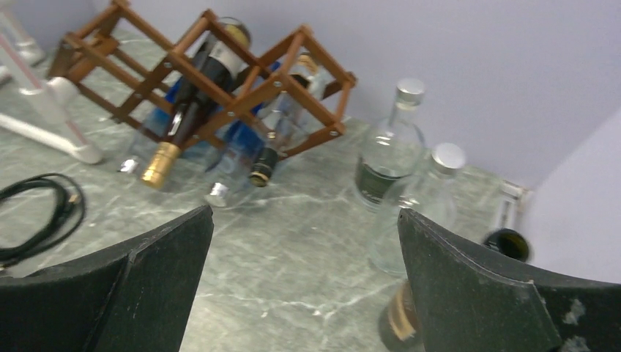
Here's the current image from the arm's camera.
- How far ahead of your fingertips is the wine bottle located at (218, 64), counting only the way the gripper faces? Answer in mm.
- 382 millimetres
- Would you say the wine bottle located at (218, 64) is left or right of the gripper?
- left
